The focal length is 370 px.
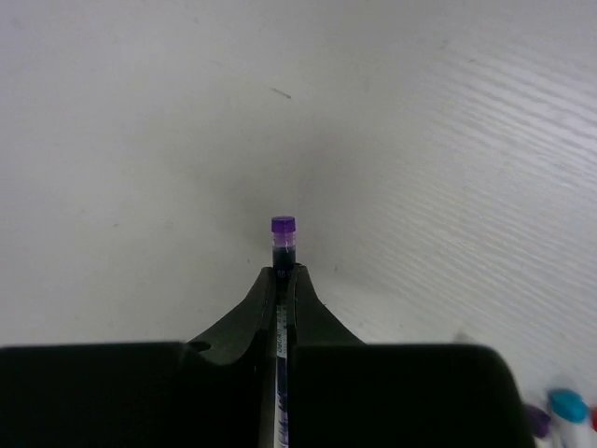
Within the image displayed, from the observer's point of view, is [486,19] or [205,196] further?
[205,196]

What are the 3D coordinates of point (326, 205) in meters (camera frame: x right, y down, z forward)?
(0.012, -0.010, 0.170)

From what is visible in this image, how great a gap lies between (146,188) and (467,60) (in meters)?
0.16

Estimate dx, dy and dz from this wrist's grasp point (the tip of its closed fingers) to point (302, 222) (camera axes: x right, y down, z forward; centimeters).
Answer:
(0.6, -2.1, 2.5)

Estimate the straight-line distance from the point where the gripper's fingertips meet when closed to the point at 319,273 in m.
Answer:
0.03

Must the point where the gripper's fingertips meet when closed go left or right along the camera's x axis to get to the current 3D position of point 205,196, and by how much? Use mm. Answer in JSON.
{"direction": "left", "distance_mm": 42}

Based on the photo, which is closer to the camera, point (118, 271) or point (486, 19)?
point (486, 19)

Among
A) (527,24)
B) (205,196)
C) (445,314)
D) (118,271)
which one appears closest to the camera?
(527,24)

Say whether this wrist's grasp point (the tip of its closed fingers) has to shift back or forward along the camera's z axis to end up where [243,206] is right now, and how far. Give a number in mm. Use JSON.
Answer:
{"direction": "forward", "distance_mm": 31}

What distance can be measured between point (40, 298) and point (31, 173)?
78 mm

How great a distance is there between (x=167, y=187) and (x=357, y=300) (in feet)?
0.36

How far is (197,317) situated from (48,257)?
0.338ft

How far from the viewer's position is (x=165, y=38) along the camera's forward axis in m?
0.17

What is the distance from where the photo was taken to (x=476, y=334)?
16.3 cm

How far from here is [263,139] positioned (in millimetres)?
171

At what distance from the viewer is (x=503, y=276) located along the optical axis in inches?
6.10

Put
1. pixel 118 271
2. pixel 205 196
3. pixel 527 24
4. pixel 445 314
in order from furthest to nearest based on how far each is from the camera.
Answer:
1. pixel 118 271
2. pixel 205 196
3. pixel 445 314
4. pixel 527 24

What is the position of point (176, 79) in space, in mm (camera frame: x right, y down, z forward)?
(-60, -71, 177)

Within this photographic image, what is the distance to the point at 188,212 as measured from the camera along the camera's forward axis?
0.621ft

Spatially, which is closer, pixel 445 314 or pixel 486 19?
pixel 486 19

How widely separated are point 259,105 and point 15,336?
226mm

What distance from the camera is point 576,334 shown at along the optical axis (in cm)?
15.2

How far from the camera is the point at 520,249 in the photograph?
0.496 feet

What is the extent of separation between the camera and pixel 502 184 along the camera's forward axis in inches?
5.84

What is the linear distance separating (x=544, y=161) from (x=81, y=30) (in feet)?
0.73

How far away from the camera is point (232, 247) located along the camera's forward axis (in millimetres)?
187

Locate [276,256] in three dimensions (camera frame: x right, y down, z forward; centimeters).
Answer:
(-0.9, 1.1, 14.4)
